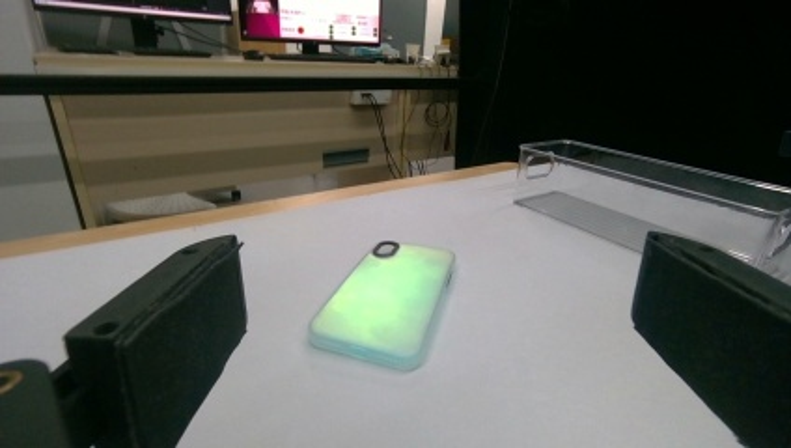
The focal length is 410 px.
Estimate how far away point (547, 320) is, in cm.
28.5
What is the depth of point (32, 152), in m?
1.067
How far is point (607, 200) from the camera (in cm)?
41.4
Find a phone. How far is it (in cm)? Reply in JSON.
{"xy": [385, 303], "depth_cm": 27.8}
